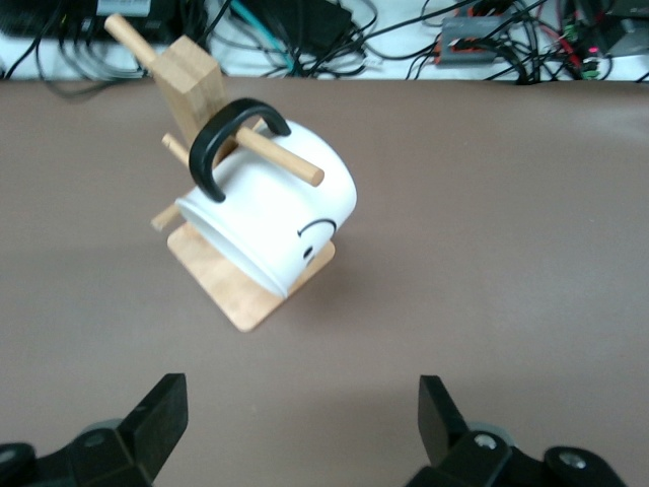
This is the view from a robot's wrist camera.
Operator: How far from the spot at (106, 365) is the spot at (268, 192)?
A) 19.7 centimeters
B) 37.5 centimeters
C) 71.5 centimeters
D) 136.2 centimeters
Robot: B
Operator: Quick check: how far is the spot at (498, 152) from the spot at (166, 347)?
A) 53.7 centimeters
B) 91.5 centimeters
Robot: A
Operator: How far is the spot at (566, 331) from where the picture was taken?
A) 52.3 centimeters
B) 76.5 centimeters
Robot: A
Operator: Is distance camera to the spot at (106, 365) smaller than 22 centimeters?
A) No
B) Yes
Robot: A
Operator: Estimate the real-world distance between the spot at (566, 331) and the spot at (368, 59).
A) 49.7 centimeters
B) 91.2 centimeters
C) 167.3 centimeters
D) 306.9 centimeters
Robot: A
